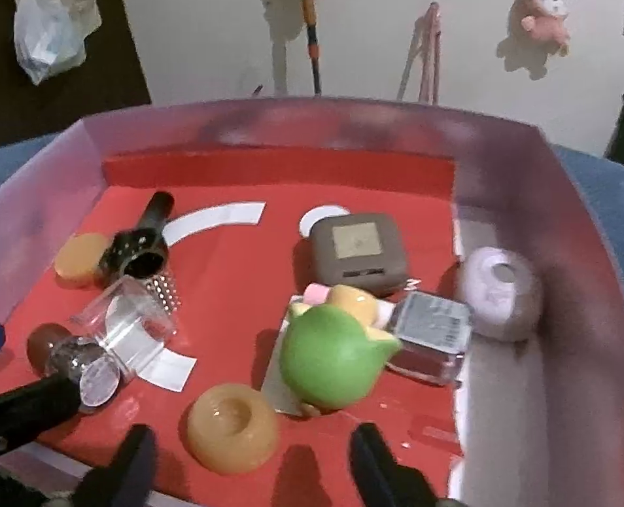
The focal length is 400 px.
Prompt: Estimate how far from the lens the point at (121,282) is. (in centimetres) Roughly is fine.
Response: roughly 17cm

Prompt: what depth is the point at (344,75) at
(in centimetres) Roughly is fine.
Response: roughly 130cm

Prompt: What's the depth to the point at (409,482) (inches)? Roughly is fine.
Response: roughly 3in

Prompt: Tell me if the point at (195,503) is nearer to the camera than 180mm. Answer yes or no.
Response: yes

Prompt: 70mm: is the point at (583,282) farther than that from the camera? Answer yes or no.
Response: yes

